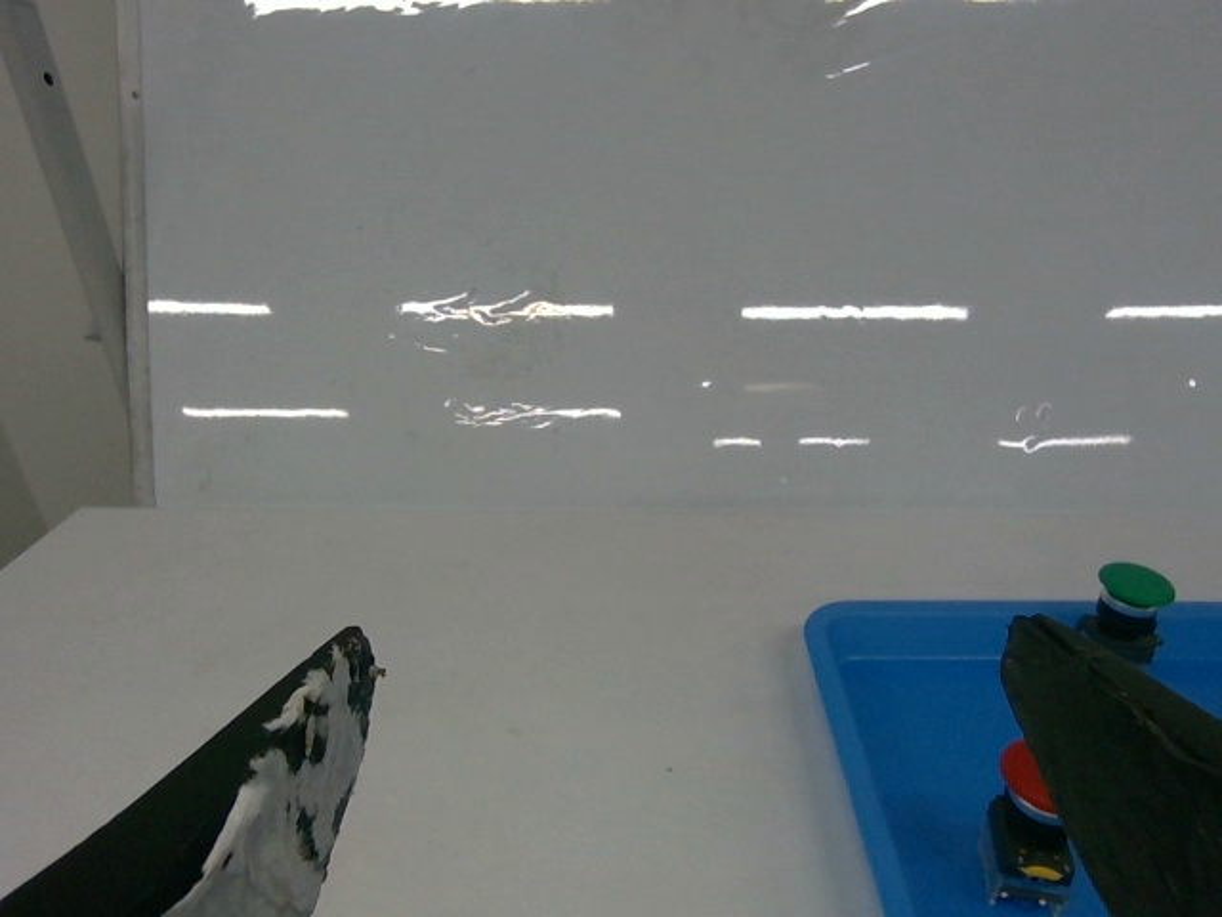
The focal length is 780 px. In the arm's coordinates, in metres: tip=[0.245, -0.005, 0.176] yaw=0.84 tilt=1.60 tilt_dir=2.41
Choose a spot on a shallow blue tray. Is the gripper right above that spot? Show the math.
Shallow blue tray: at (905, 669)
Spot straight below the gripper: below the picture
Error right in the picture ~ 0.166 m
Error up in the picture ~ 0.287 m
Picture right, in the arm's axes = (cos(yaw), sin(yaw)) = (cos(0.84), sin(0.84)) = (0.667, 0.745)
Picture up, in the arm's axes = (-sin(yaw), cos(yaw)) = (-0.745, 0.667)
Move = error right * picture right + error up * picture up = 0.166 * (0.667, 0.745) + 0.287 * (-0.745, 0.667) = (-0.103, 0.315) m
Goal = tip + move = (0.245, -0.005) + (-0.103, 0.315) = (0.142, 0.310) m
Length of the move = sqrt((-0.103)**2 + 0.315**2) = 0.331 m
Lined up (within 0.02 m)? 0.331 >= 0.02, so no
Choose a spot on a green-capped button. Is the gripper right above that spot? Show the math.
Green-capped button: at (1131, 583)
Spot straight below the gripper: below the picture
Error right in the picture ~ 0.278 m
Error up in the picture ~ 0.276 m
Picture right, in the arm's axes = (cos(yaw), sin(yaw)) = (cos(0.84), sin(0.84)) = (0.667, 0.745)
Picture up, in the arm's axes = (-sin(yaw), cos(yaw)) = (-0.745, 0.667)
Move = error right * picture right + error up * picture up = 0.278 * (0.667, 0.745) + 0.276 * (-0.745, 0.667) = (-0.020, 0.391) m
Goal = tip + move = (0.245, -0.005) + (-0.020, 0.391) = (0.225, 0.386) m
Length of the move = sqrt((-0.020)**2 + 0.391**2) = 0.392 m
Lined up (within 0.02 m)? 0.392 >= 0.02, so no
